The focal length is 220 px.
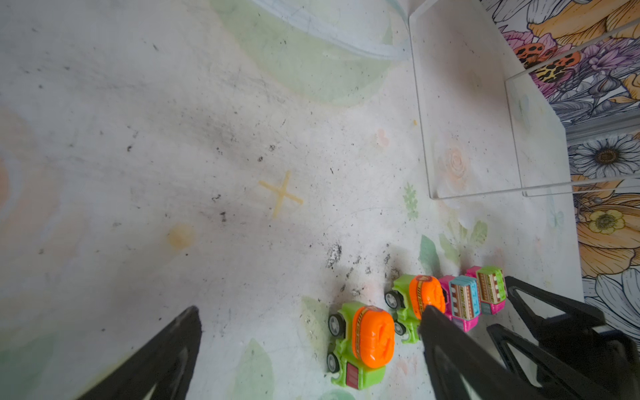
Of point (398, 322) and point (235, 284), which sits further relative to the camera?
point (398, 322)

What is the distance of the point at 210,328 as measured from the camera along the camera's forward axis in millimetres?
120

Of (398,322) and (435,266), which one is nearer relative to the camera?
(398,322)

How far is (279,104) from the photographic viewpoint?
159mm

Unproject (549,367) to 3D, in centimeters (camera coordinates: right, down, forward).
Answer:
(19.9, 13.8, 18.9)

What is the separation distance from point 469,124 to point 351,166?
239mm

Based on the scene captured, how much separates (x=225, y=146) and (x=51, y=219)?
3.14 inches

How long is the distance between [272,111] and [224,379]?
0.15 m

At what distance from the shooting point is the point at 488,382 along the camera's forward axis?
63mm

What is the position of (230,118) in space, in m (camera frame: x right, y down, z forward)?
(-0.051, -0.043, 0.140)

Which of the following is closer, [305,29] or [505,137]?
[305,29]

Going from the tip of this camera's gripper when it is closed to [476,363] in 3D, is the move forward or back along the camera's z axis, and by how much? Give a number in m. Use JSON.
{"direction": "back", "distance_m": 0.027}

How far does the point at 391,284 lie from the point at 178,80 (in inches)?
8.21

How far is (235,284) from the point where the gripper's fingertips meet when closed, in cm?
5.6

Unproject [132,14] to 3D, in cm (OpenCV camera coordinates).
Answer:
(-9.5, -8.9, 11.9)

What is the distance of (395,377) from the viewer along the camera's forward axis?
186 mm

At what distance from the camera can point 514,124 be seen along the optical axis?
0.42 meters

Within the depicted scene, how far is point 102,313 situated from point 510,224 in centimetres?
47.3

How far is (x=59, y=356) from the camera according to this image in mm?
91

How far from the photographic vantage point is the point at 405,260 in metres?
0.21

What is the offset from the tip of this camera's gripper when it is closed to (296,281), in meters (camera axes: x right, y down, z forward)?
(-0.010, 0.005, 0.055)

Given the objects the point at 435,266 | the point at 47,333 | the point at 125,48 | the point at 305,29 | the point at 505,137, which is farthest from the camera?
the point at 505,137

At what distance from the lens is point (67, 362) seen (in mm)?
92

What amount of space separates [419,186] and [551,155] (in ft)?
1.75

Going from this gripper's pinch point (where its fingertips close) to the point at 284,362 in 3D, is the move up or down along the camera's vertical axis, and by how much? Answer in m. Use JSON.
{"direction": "down", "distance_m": 0.048}

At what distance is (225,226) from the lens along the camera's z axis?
0.428 feet

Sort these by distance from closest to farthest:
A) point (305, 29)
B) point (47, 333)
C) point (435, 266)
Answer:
point (47, 333)
point (305, 29)
point (435, 266)
